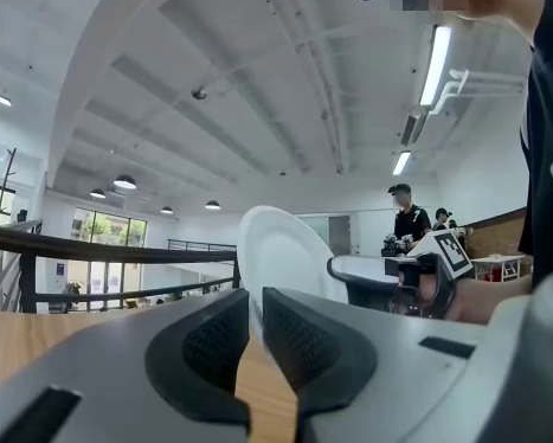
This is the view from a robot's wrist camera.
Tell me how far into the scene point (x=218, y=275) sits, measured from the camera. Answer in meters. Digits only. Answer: 7.59
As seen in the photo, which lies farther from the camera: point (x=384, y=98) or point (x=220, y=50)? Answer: point (x=384, y=98)
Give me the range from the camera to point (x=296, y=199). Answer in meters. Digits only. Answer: 6.71
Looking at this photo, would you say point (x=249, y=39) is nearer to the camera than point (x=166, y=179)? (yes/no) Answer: yes
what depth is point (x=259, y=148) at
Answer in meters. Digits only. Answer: 5.09
